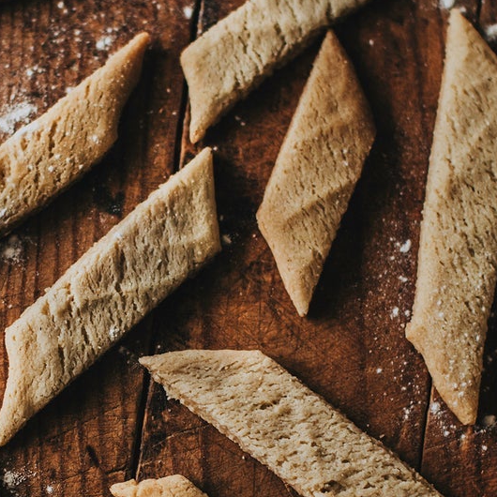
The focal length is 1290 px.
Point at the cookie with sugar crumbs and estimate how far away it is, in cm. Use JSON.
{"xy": [466, 215], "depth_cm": 42.2}
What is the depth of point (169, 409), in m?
0.416
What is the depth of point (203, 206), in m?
0.422
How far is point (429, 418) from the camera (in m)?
0.416
